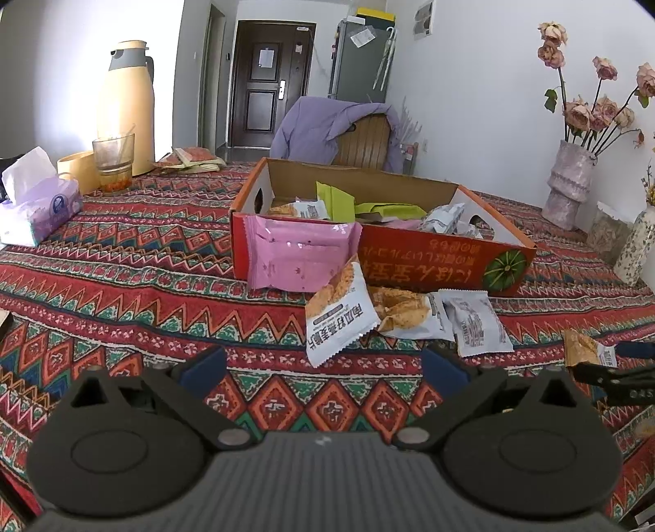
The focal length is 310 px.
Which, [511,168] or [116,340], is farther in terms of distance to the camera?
[511,168]

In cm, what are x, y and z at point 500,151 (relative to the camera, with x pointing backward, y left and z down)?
(-111.9, -77.5, -53.7)

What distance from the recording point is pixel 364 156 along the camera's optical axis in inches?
48.12

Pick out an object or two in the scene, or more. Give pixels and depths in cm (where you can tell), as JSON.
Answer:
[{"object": "purple jacket", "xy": [340, 127], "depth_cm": 116.2}, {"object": "orange cardboard box", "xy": [446, 262], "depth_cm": 28.9}, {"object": "patterned tablecloth", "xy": [164, 262], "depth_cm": 29.4}, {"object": "tissue pack", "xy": [37, 205]}, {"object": "yellow thermos", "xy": [127, 107], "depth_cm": 46.7}, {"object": "glass", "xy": [113, 164]}]

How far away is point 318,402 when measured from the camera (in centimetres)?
18.8

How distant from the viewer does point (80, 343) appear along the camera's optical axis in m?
0.185

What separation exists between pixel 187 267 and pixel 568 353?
1.355 ft

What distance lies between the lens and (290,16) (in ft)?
10.961

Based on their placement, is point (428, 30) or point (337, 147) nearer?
point (337, 147)

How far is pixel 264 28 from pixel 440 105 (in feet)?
11.673

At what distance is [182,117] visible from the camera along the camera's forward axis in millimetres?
2481

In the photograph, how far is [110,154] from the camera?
1.367 feet

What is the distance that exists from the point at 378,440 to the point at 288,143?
51.06 inches

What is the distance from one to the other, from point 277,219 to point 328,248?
0.047 metres

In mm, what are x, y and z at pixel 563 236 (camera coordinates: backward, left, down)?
(-598, -605, -92)

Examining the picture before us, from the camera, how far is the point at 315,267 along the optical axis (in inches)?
10.21

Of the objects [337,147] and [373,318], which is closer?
[373,318]

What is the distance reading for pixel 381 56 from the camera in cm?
246.3
